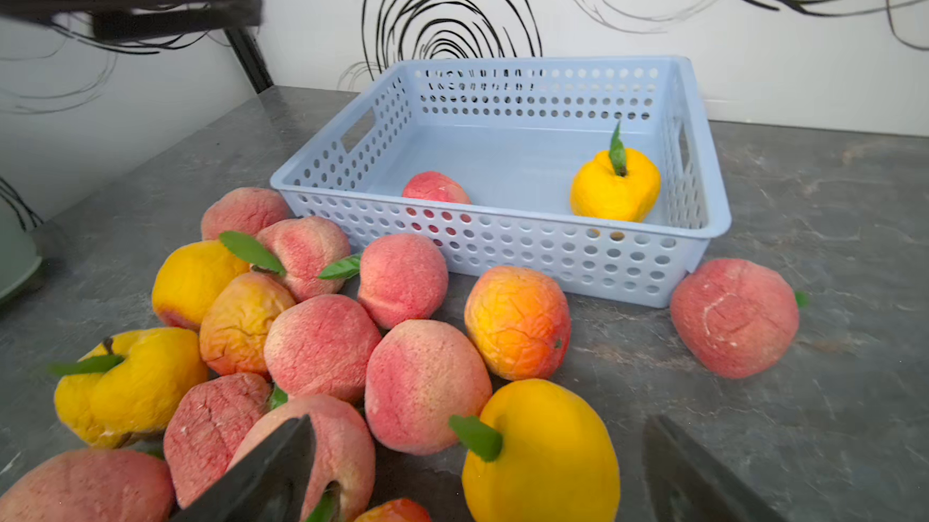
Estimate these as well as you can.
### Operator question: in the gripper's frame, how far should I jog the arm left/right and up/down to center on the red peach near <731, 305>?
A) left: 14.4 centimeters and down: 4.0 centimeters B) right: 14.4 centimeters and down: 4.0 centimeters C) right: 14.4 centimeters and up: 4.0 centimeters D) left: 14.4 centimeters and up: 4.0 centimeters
B

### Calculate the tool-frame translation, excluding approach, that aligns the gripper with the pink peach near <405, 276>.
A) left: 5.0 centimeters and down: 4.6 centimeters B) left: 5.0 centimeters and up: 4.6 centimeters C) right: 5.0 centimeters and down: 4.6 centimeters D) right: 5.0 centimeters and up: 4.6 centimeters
A

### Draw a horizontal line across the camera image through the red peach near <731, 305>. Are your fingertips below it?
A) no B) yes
B

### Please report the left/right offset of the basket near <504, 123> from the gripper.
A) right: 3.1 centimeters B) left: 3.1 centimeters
A

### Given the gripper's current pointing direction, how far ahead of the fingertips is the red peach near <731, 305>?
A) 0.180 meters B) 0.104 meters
B

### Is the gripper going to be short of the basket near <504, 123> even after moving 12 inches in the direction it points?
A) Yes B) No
A

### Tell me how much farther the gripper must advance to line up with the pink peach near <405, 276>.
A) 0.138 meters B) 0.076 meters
A

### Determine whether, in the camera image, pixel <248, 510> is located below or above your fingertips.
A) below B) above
A

